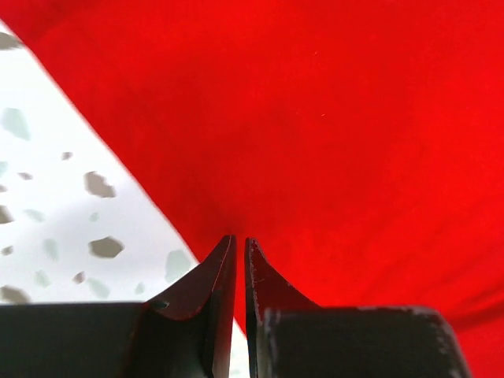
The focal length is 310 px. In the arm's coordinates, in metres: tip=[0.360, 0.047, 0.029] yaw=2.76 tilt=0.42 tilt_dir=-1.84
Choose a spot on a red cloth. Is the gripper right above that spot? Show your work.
Red cloth: pixel (329, 130)
Spot straight below the gripper: (243, 221)
Error right in the image ≈ 0.041 m
Error up in the image ≈ 0.050 m
Image right, in the arm's axes = (cos(yaw), sin(yaw)) = (cos(2.76), sin(2.76)) = (-0.928, 0.372)
Image up, in the arm's axes = (-sin(yaw), cos(yaw)) = (-0.372, -0.928)
Move = error right × image right + error up × image up = 0.041 × (-0.928, 0.372) + 0.050 × (-0.372, -0.928) = (-0.057, -0.031) m
New position = tip + move = (0.360, 0.047) + (-0.057, -0.031) = (0.303, 0.016) m
Length of the move = √((-0.057)² + (-0.031)²) = 0.065 m
Lined up (within 0.02 m)? 0.065 ≥ 0.02, so no
